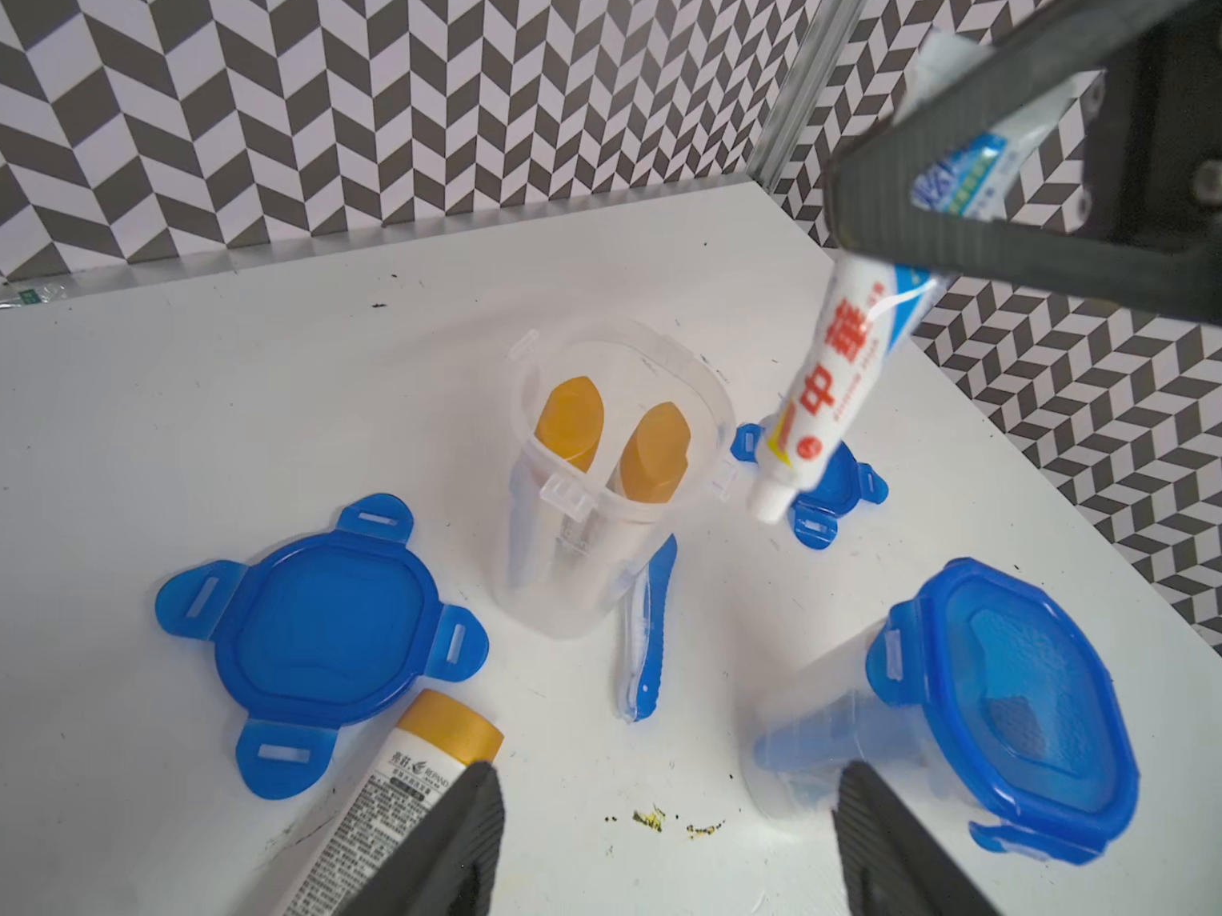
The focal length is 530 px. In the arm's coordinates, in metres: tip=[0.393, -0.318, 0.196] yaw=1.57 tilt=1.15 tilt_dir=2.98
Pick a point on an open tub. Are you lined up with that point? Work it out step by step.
Open tub: pixel (560, 604)
Going straight down, the gripper lands at: (509, 854)
Gap right in the picture ≈ 0.005 m
Gap up in the picture ≈ 0.088 m
Picture right, in the arm's axes = (cos(yaw), sin(yaw)) = (cos(1.57), sin(1.57)) = (0.001, 1.000)
Picture up, in the arm's axes = (-sin(yaw), cos(yaw)) = (-1.000, 0.001)
Move = gap right × picture right + gap up × picture up = 0.005 × (0.001, 1.000) + 0.088 × (-1.000, 0.001) = (-0.088, 0.005) m
Target = tip + move = (0.393, -0.318) + (-0.088, 0.005) = (0.305, -0.313) m
Length of the move = √((-0.088)² + 0.005²) = 0.088 m
Lined up (within 0.02 m)? 0.088 ≥ 0.02, so no
